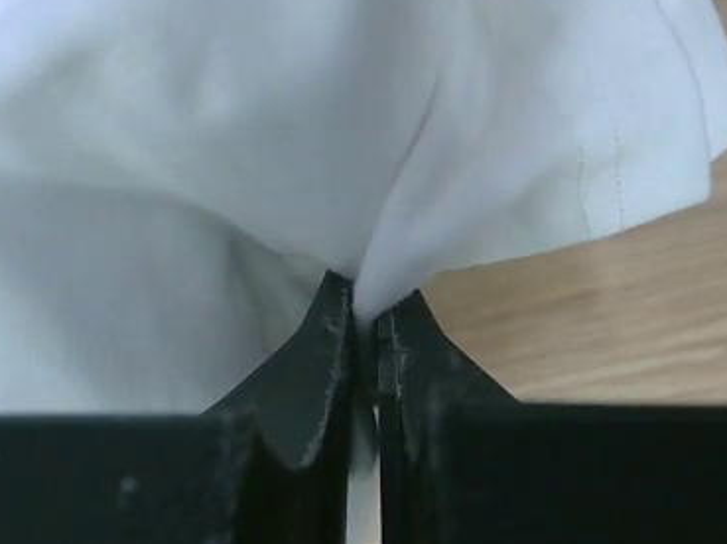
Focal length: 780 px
Query: Pick the farther one: point (582,397) or point (720,81).
Result: Point (582,397) lies farther out.
Query: Pick the farther one: point (62,340) or point (379,66).
Result: Point (62,340) lies farther out.
Query: Judge whether point (300,24) lies more than 300mm away from the camera.
Result: no
